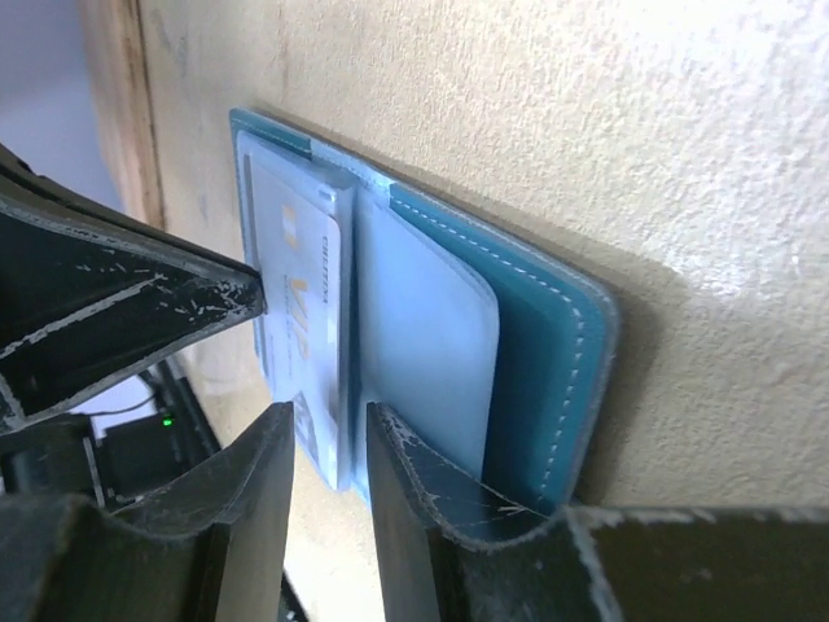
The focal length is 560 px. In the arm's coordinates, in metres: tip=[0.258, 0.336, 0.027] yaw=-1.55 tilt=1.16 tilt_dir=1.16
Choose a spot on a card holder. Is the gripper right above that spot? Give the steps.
Card holder: at (544, 318)
Where the gripper would land: (340, 415)
Gap right in the picture: about 0.055 m
Gap up in the picture: about 0.049 m
Picture right, in the arm's axes = (cos(yaw), sin(yaw)) = (cos(-1.55), sin(-1.55)) = (0.021, -1.000)
Picture up, in the arm's axes = (-sin(yaw), cos(yaw)) = (1.000, 0.021)
Move = gap right * picture right + gap up * picture up = 0.055 * (0.021, -1.000) + 0.049 * (1.000, 0.021) = (0.050, -0.054) m
New position = tip + move = (0.258, 0.336) + (0.050, -0.054) = (0.308, 0.282) m
Distance to move = sqrt(0.050^2 + (-0.054)^2) = 0.074 m
Lined up (within 0.02 m)? 0.074 >= 0.02, so no
